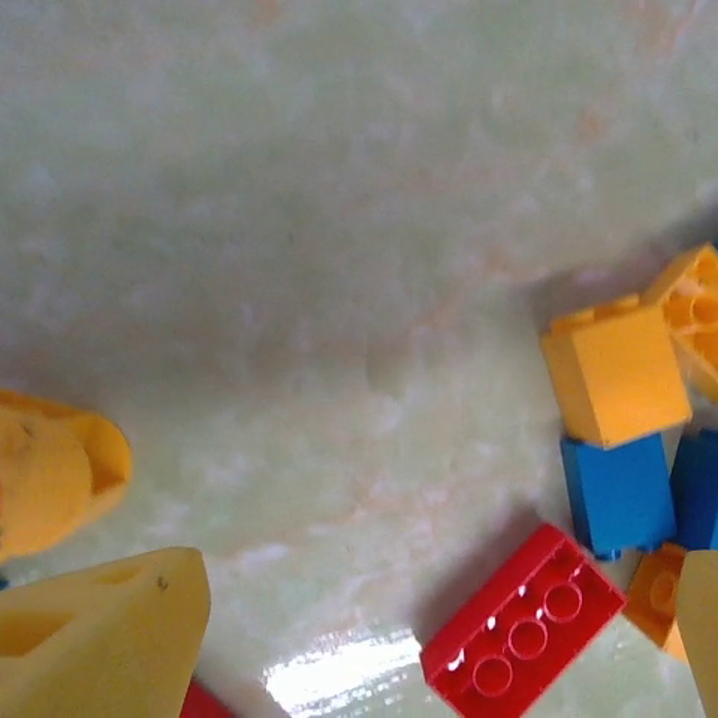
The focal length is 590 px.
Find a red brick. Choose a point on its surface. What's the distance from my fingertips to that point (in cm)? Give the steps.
Where the fingertips would meet: pixel (442, 542), depth ≈ 9.5 cm
Red brick: pixel (524, 633), depth ≈ 19.2 cm
Ahead = object depth - fingertip depth = 19.2 - 9.5 = 9.7 cm
Right of the fingertips ≈ 2.8 cm
Down from the fingertips ≈ 6.0 cm
Straight-line distance = √(ahead² + right² + down²) = √(9.7² + 2.8² + 6.0²) = 11.7 cm
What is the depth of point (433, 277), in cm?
20.9
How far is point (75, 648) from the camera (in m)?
0.063
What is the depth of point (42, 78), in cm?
19.2
